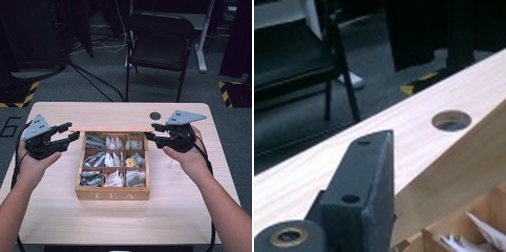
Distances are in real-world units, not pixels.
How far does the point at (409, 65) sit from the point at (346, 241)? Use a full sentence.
From the point at (346, 241) to the point at (409, 65) it is 1.71 metres.
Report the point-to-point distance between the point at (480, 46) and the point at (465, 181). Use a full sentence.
The direct distance between the point at (480, 46) and the point at (465, 181) works out to 1.63 metres.
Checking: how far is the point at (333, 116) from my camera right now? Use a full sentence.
In camera coordinates, the point at (333, 116) has a depth of 1.81 metres.
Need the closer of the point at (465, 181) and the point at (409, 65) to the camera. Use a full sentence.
When the point at (465, 181) and the point at (409, 65) are compared by distance to the camera, the closer is the point at (465, 181).
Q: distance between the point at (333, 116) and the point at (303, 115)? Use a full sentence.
The direct distance between the point at (333, 116) and the point at (303, 115) works out to 0.14 metres.
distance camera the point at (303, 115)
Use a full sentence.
The distance from the camera to the point at (303, 115) is 1.86 metres.
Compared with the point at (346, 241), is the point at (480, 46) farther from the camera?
yep
